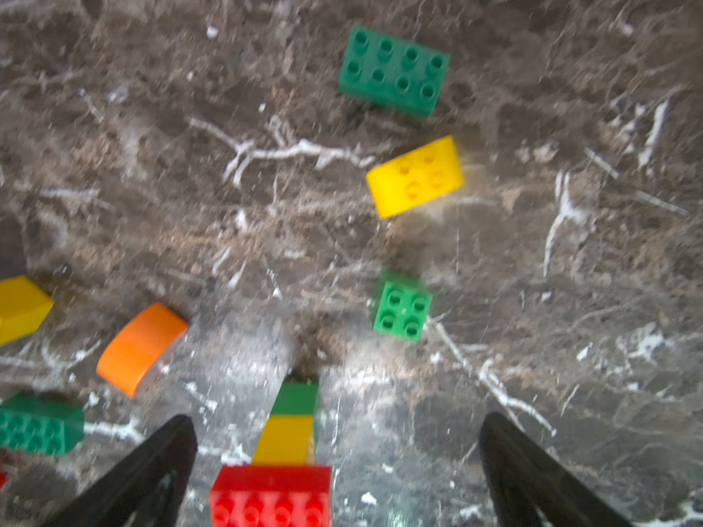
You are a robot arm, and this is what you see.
Comparing point [473, 492] with point [230, 129], the nearer to the camera is point [230, 129].
The actual distance between point [274, 488] and point [473, 492] is close to 19.8 cm.
The camera sees point [557, 501] at a depth of 6.6 cm.
Between point [333, 401] and point [223, 471], the distance is 10.2 cm.
The distance from the camera to point [396, 359] comes out to 24.1 cm.
